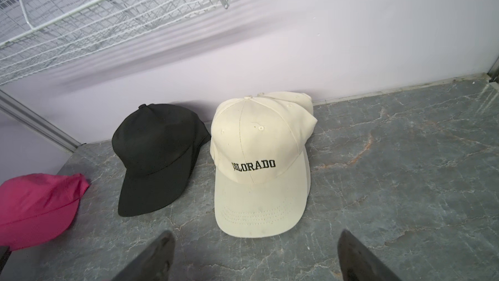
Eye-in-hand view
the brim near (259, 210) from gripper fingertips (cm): 22
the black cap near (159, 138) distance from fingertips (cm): 34
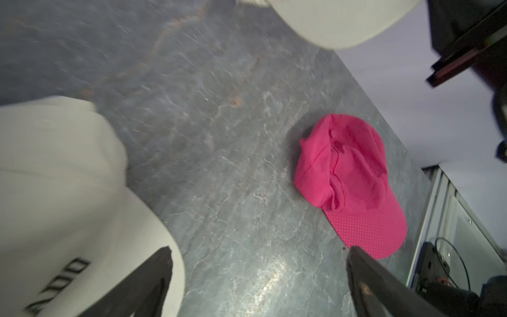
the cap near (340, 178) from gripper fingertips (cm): 23
